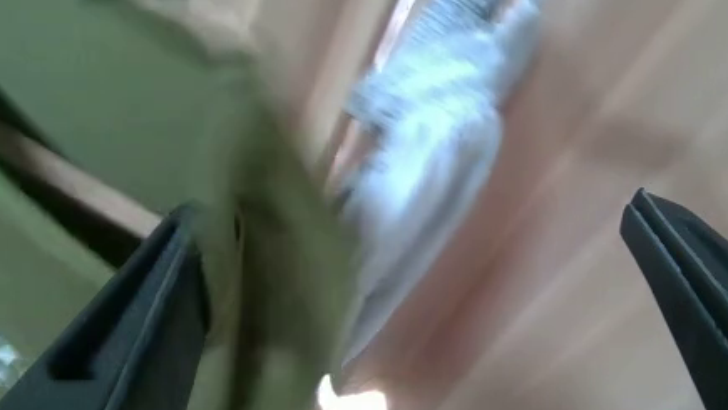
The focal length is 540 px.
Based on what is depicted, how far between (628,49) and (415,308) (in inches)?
20.25

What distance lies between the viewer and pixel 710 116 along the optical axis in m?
0.503

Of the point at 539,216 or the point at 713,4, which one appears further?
the point at 539,216

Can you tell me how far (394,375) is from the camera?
39.87 inches

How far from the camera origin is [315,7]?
723mm

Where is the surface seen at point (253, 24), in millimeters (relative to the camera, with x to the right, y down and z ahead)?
(-146, -240, 751)

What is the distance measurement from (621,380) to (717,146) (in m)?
0.365

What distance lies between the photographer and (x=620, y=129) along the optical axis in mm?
556

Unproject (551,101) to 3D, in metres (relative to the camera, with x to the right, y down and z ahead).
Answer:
(0.200, -0.110, 0.580)

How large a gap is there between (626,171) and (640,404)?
0.362 meters

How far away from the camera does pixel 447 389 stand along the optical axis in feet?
3.103

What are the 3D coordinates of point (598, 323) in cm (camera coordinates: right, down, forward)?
(30.8, 15.6, 69.5)

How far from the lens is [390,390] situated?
3.426 ft

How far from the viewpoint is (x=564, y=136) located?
591 mm

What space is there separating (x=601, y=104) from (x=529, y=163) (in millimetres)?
108

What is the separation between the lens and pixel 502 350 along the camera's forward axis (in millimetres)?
821

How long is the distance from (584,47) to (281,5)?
1.277 feet

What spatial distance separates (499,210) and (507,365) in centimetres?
28.6

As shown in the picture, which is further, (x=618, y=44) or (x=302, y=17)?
(x=302, y=17)

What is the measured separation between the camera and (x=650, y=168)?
21.99 inches
